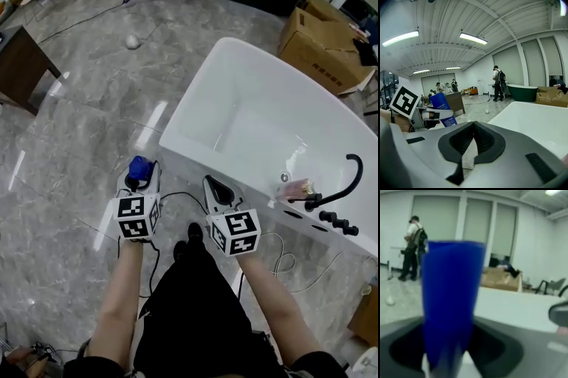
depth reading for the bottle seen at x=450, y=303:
0.06 m
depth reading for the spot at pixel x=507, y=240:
3.11 m
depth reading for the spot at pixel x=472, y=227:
2.81 m
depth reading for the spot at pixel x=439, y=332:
0.07 m
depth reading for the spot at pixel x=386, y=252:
2.44 m
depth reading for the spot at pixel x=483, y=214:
2.74 m
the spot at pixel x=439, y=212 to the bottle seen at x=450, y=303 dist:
3.40 m
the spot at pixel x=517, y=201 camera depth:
2.69 m
